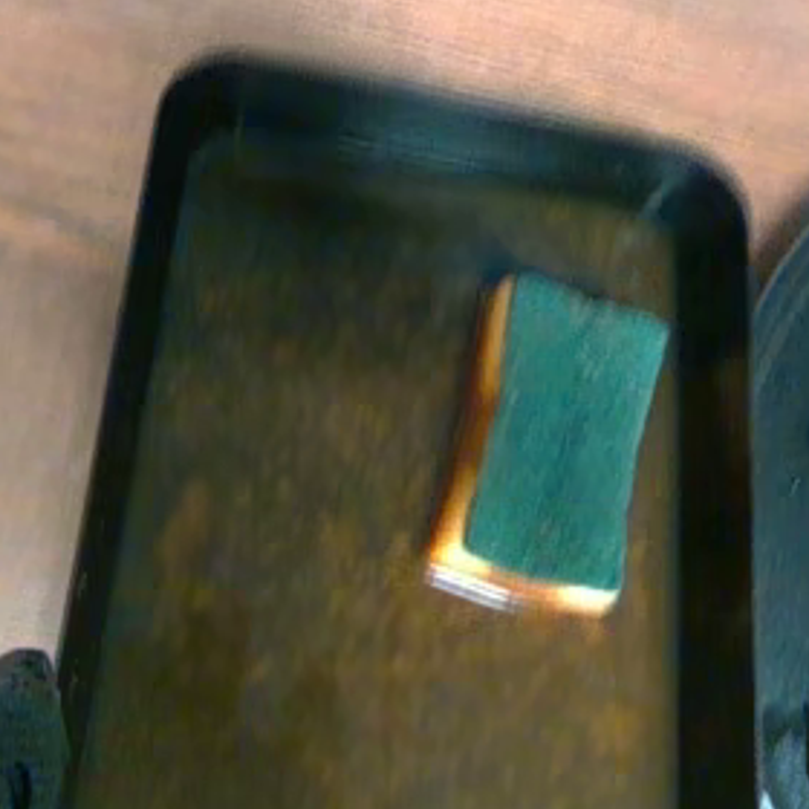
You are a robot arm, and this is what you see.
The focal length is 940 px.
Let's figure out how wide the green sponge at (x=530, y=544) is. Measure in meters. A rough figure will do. Around 0.05 meters across.
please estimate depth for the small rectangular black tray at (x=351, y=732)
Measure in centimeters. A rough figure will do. Roughly 27 centimeters from the viewpoint.
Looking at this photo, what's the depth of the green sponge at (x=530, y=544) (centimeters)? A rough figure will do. 27 centimeters.
